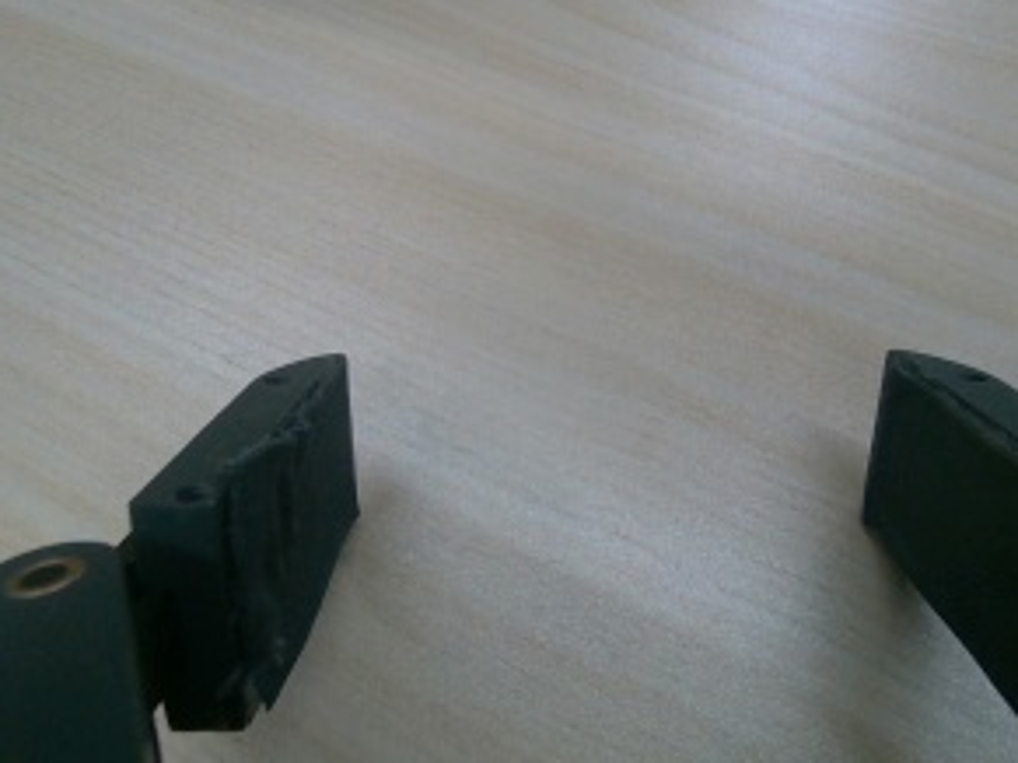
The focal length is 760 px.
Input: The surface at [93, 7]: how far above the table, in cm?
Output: ~0.0 centimetres
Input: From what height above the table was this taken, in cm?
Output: ~10.3 centimetres
